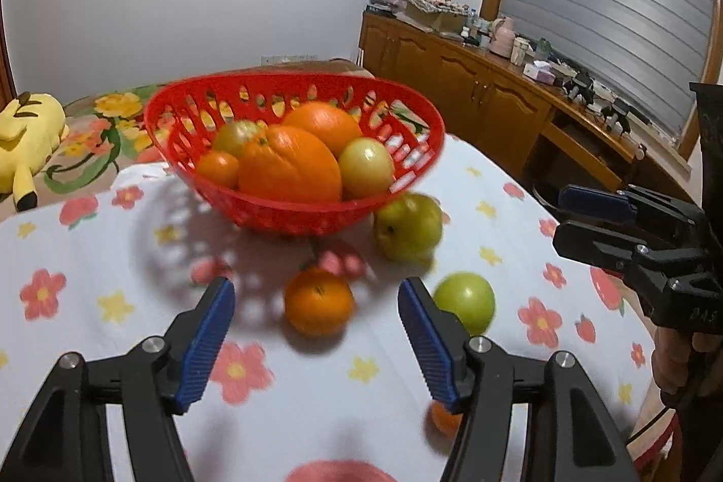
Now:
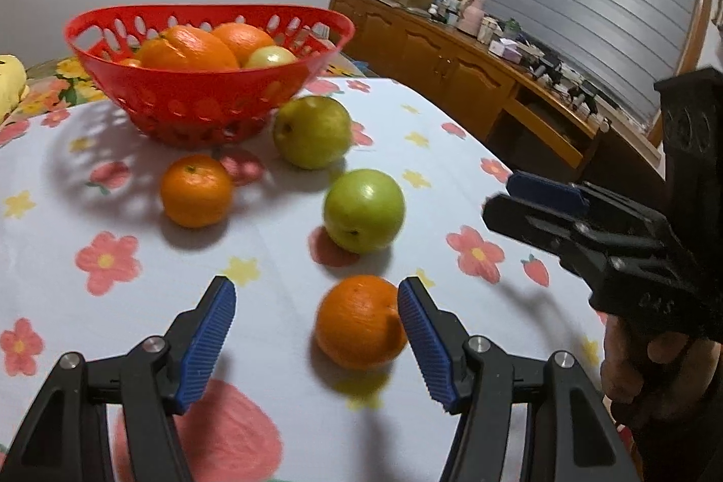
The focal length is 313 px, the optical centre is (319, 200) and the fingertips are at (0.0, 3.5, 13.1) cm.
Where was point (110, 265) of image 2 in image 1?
[242, 374]
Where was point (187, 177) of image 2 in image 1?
[317, 299]
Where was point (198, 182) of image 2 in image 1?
[327, 302]
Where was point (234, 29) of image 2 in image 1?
[313, 111]
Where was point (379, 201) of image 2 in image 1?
[478, 303]
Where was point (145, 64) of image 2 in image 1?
[249, 174]
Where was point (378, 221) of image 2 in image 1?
[478, 322]
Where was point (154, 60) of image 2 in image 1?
[261, 174]
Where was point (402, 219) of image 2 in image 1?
[493, 314]
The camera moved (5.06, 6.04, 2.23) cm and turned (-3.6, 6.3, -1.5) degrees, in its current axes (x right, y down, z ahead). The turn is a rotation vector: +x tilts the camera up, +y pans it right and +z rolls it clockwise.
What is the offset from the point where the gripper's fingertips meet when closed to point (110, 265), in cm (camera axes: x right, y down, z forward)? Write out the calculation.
In image 1: (242, 374)
Lens distortion: too large to triangulate
Depth ≈ 14.9 cm
Right of the camera ≈ -12.1 cm
Down from the camera ≈ 3.8 cm
Offset = (right, down, depth) − fingertips = (-12.1, 3.8, 14.9) − (0.0, 3.5, 13.1) = (-12.1, 0.3, 1.8) cm
Between the fingers? no
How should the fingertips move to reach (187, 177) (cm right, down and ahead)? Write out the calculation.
In image 1: (317, 299)
Lens distortion: small
With the camera's turn undone = (317, 299) rotated by (3.6, -6.3, 1.5) degrees = (280, 278)
Disparity in y = 278 − 177 = 101 px
Pixels from centre = 278 − 200 = 78 px
Depth = (focal length × move down − pixels from centre × move ahead) ÷ disparity = (313 × 6.04 − 78 × 2.23) ÷ 101 = (1890.52 − 173.94) ÷ 101 = 1716.58 ÷ 101 = 17.0 cm
Right of the camera ≈ -7.6 cm
Down from the camera ≈ -1.3 cm
Offset = (right, down, depth) − fingertips = (-7.6, -1.3, 17.0) − (0.0, 3.5, 13.1) = (-7.6, -4.8, 3.9) cm
Between the fingers? no
